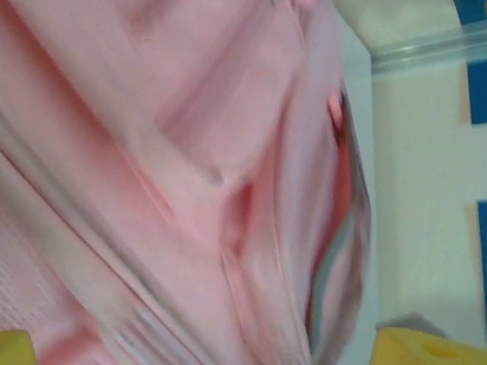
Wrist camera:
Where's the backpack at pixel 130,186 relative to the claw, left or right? Left
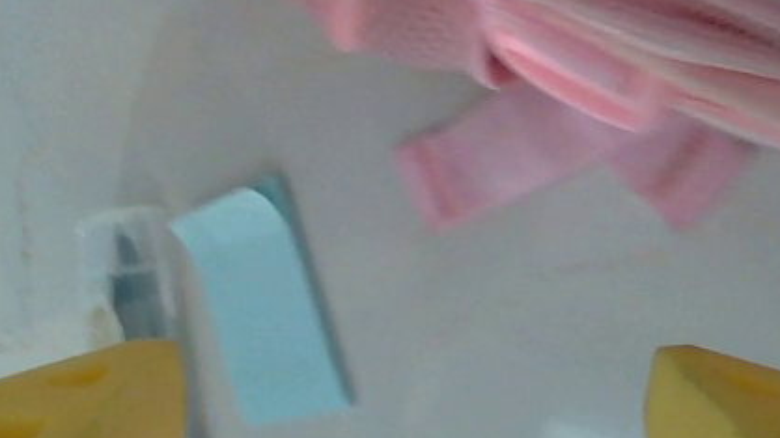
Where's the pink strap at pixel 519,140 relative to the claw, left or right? Right
